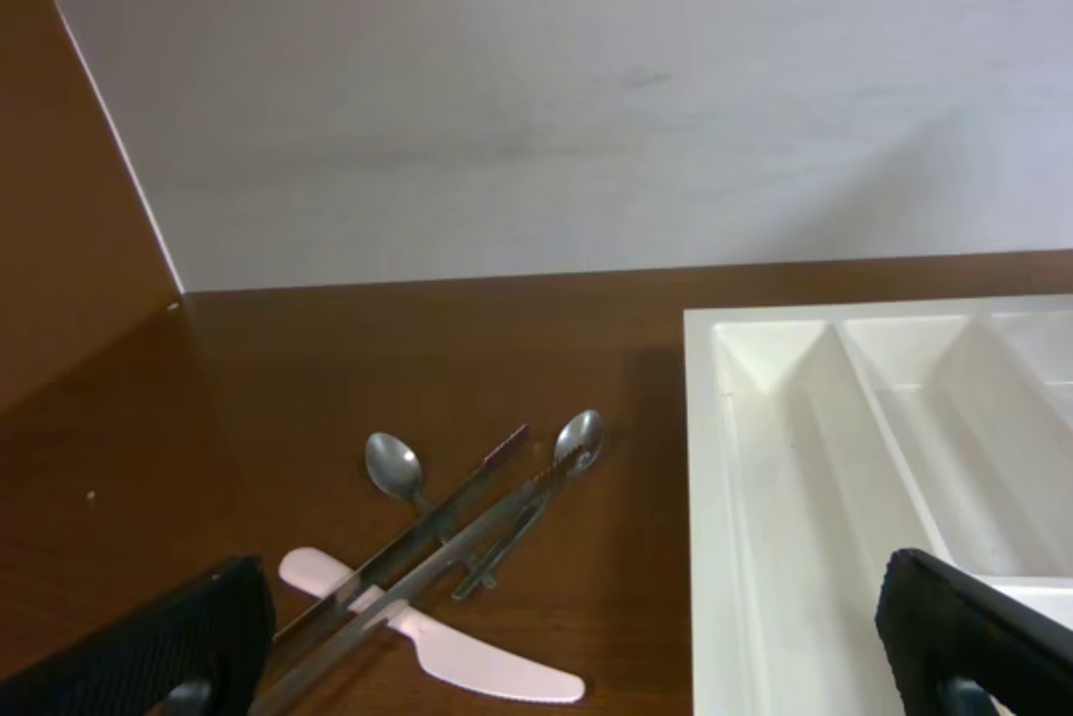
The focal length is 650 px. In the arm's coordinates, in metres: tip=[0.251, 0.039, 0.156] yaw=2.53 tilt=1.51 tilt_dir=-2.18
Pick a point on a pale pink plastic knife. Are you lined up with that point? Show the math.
Pale pink plastic knife: at (461, 659)
Going straight down, the gripper lands: below the image
Error right in the image: about -0.067 m
Error up in the image: about 0.108 m
Image right, in the arm's axes = (cos(yaw), sin(yaw)) = (cos(2.53), sin(2.53)) = (-0.819, 0.574)
Image up, in the arm's axes = (-sin(yaw), cos(yaw)) = (-0.574, -0.819)
Move = error right * image right + error up * image up = -0.067 * (-0.819, 0.574) + 0.108 * (-0.574, -0.819) = (-0.007, -0.127) m
Target = tip + move = (0.251, 0.039) + (-0.007, -0.127) = (0.244, -0.088) m
Distance to move = sqrt((-0.007)^2 + (-0.127)^2) = 0.127 m
Lined up (within 0.02 m)? 0.127 >= 0.02, so no
